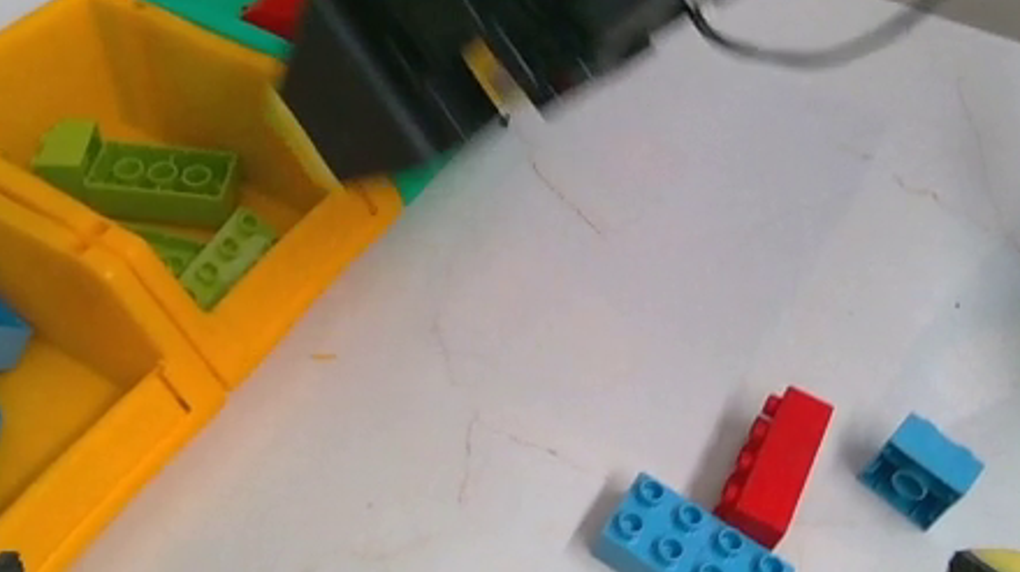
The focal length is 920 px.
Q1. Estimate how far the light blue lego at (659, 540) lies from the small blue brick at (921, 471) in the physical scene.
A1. 4 in

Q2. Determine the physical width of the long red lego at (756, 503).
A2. 1 in

